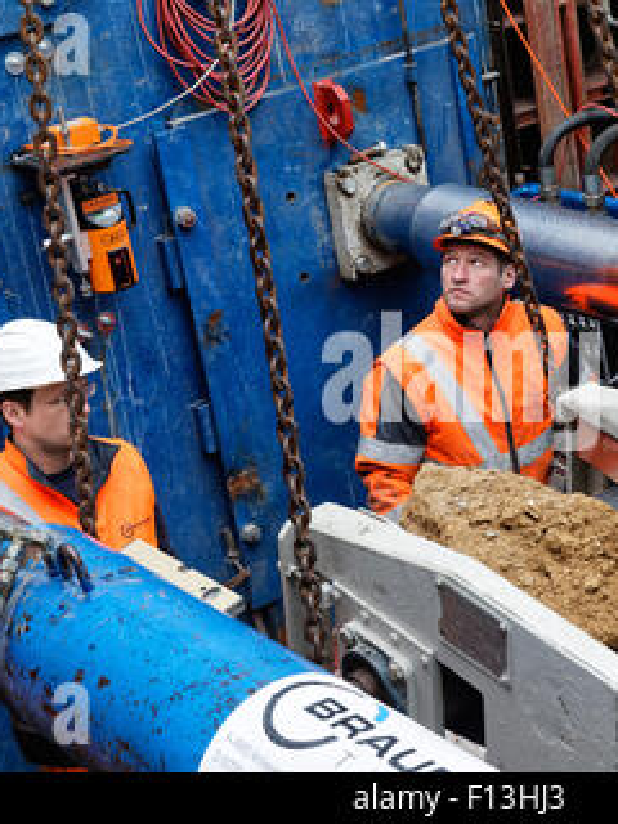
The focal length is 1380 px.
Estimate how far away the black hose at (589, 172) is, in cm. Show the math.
Edge pixels: (589, 106), (589, 207)
Physical size ≈ 37.9 cm
Size in the image = 207 − 106 = 101 px
Depth = focal length × physical size / size in the image = 1380 × 37.9 / 101 = 517.8 cm
